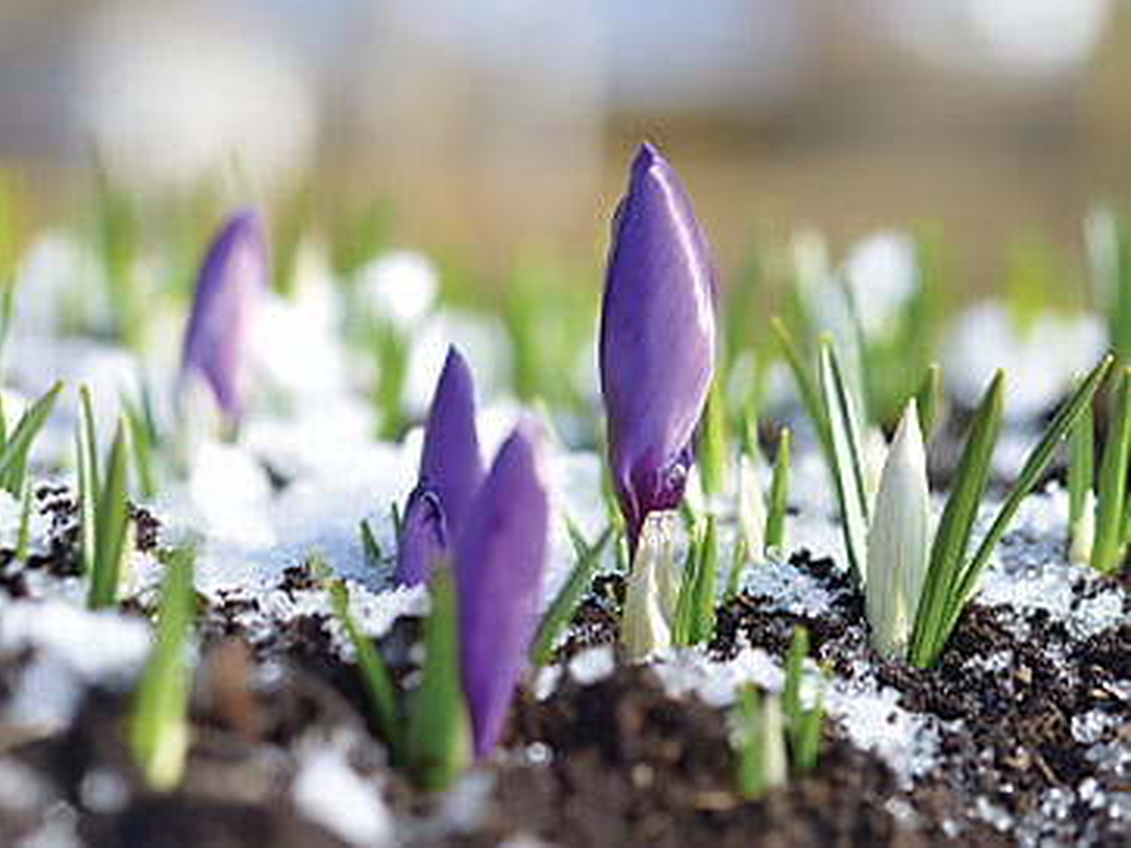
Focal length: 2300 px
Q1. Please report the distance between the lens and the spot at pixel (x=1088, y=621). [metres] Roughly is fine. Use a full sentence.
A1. Along the camera's viewing axis, the spot at pixel (x=1088, y=621) is 0.31 metres out.

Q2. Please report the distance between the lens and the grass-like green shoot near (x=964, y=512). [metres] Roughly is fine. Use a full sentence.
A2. Along the camera's viewing axis, the grass-like green shoot near (x=964, y=512) is 0.29 metres out.

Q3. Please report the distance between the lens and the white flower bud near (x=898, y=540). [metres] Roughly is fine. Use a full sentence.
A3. Along the camera's viewing axis, the white flower bud near (x=898, y=540) is 0.29 metres out.

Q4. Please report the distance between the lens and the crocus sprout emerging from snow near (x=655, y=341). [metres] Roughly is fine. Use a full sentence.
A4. Along the camera's viewing axis, the crocus sprout emerging from snow near (x=655, y=341) is 0.28 metres out.

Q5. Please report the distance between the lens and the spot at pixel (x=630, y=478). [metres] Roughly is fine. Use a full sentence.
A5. Along the camera's viewing axis, the spot at pixel (x=630, y=478) is 0.29 metres out.

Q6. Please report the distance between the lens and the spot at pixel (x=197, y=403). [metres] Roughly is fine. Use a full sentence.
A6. Along the camera's viewing axis, the spot at pixel (x=197, y=403) is 0.37 metres out.

